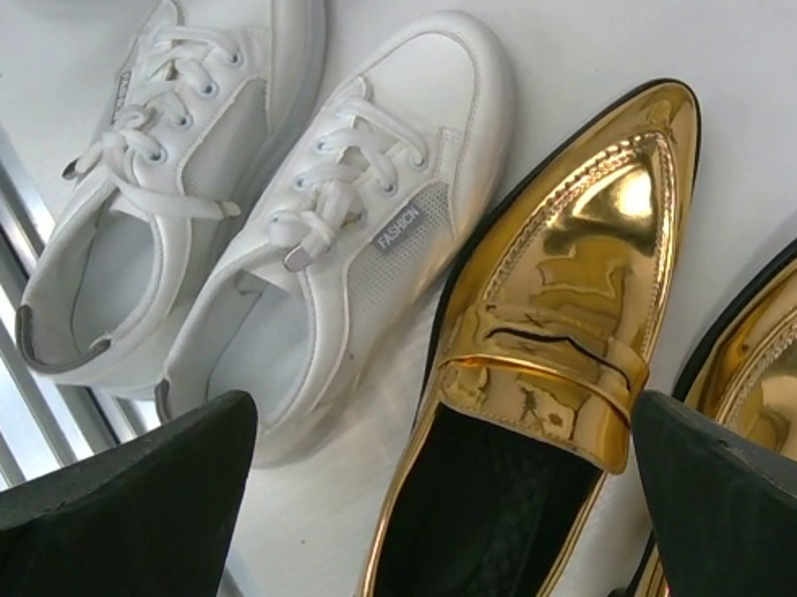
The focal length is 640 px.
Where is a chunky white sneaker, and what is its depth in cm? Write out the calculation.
Pixel: (387, 180)
Endpoints: (272, 187), (424, 287)
Size in the image = √((424 - 272)² + (287 - 187)²) = 182 px
Real size ≈ 8.0 cm
Depth = focal length × real size / size in the image = 640 × 8.0 / 182 = 28.1 cm
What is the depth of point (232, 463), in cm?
13.5
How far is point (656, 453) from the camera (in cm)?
13.5
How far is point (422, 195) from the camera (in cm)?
28.4
